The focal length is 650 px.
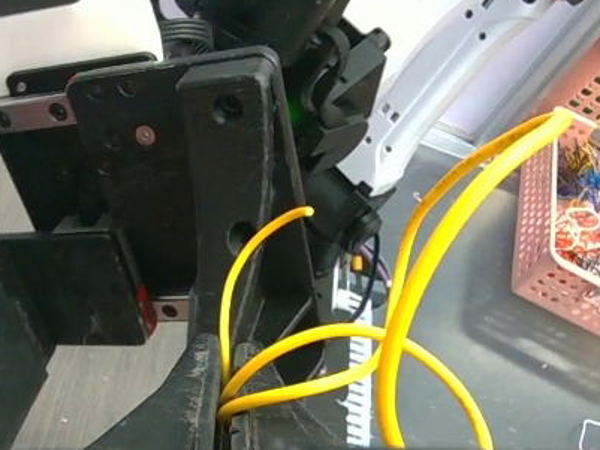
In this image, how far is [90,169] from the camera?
0.678 feet

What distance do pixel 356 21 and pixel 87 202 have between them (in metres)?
0.193

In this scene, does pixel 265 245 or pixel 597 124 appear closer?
pixel 265 245

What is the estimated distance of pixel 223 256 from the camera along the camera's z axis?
16.5 cm

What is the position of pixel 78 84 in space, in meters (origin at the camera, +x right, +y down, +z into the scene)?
(-0.061, -0.039, 0.175)

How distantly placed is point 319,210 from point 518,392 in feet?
1.004

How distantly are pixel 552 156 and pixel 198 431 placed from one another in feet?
2.708

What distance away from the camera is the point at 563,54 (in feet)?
2.724

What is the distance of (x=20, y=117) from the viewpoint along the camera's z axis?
0.191m

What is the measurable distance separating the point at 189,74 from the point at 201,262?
0.048 meters

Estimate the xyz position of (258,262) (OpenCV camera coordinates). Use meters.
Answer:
(-0.012, 0.010, 0.173)

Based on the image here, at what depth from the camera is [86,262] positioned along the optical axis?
20.9cm

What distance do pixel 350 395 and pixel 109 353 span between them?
0.229 meters

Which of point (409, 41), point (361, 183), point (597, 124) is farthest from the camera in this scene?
point (597, 124)

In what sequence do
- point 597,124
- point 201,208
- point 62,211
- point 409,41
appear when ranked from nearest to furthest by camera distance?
point 201,208 < point 62,211 < point 409,41 < point 597,124

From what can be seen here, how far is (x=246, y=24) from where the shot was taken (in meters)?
0.237

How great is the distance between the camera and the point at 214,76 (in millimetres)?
158

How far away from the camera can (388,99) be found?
1.729ft

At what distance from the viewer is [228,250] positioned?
0.543ft

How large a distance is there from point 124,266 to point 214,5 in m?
0.100

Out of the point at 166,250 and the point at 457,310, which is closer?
the point at 166,250

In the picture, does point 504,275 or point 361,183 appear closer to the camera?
point 361,183

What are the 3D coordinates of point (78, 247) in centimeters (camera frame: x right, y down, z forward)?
(-7.3, 0.7, 20.6)
